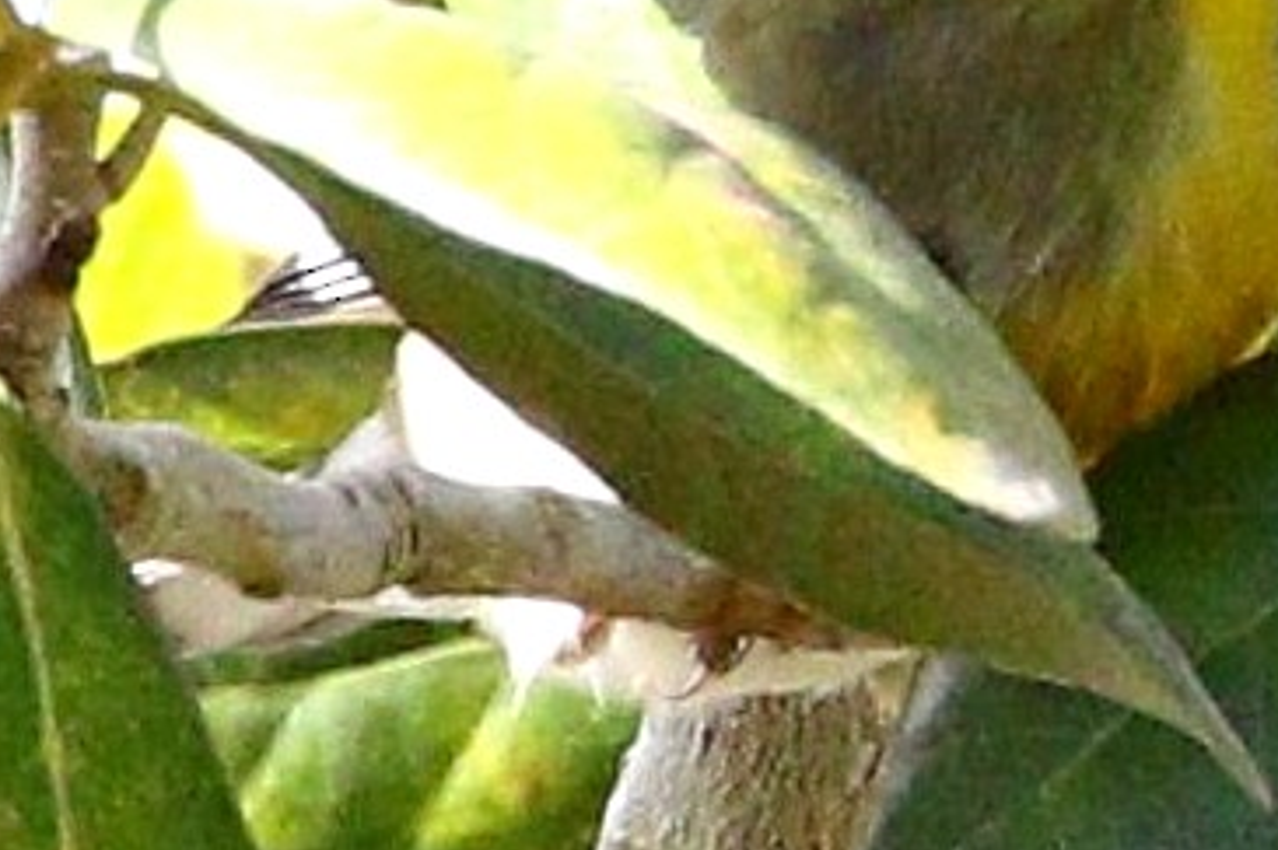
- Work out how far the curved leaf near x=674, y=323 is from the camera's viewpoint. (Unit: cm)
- approx. 35.5 centimeters
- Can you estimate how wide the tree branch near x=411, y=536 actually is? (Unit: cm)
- approx. 0.7 centimeters
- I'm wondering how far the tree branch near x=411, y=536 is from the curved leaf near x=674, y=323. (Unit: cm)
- approx. 5.7 centimeters
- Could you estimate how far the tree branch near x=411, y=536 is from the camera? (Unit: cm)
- approx. 40.7 centimeters
